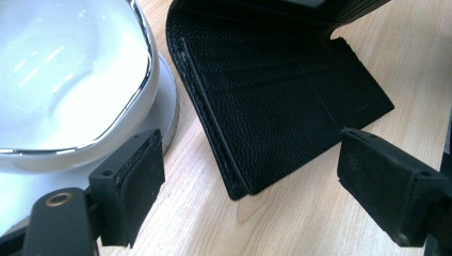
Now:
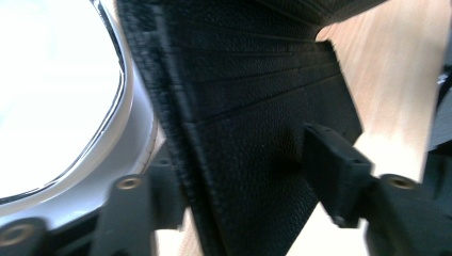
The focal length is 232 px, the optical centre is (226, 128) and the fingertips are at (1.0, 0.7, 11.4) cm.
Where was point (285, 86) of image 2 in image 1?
[285, 74]
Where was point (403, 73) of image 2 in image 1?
[417, 67]
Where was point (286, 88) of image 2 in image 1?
[286, 75]
